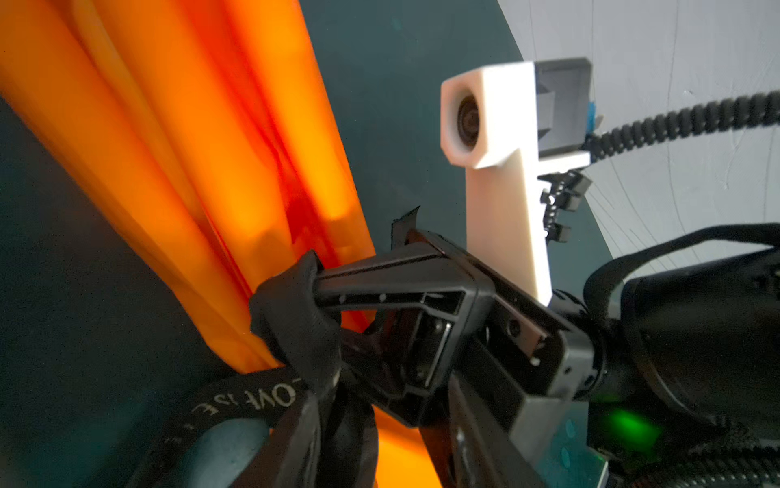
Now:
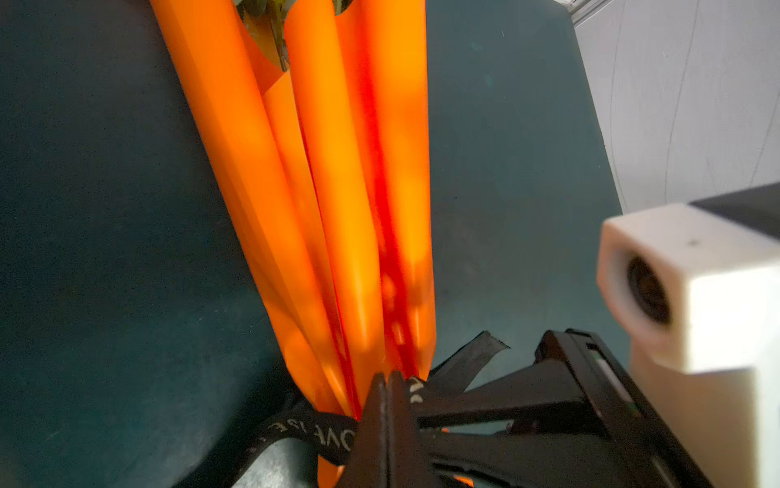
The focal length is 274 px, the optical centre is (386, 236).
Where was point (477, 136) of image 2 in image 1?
[392, 80]
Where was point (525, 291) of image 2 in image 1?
hidden
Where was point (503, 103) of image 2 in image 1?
[417, 45]
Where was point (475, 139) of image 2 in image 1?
[390, 84]
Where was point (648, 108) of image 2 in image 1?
[568, 39]
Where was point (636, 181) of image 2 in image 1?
hidden
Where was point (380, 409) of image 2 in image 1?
on the gripper
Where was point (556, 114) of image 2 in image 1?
[479, 55]
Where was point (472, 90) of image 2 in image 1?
[378, 33]
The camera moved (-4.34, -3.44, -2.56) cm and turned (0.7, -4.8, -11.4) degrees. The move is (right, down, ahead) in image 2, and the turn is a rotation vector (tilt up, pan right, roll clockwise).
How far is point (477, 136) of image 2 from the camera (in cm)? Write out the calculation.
Same point in image 1: (392, 80)
Lens distortion: small, but non-square pixels can throw off triangulation
Depth ≈ 30.6 cm
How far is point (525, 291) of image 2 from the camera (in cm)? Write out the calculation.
Same point in image 1: hidden, so can't triangulate
Depth ≈ 30.7 cm
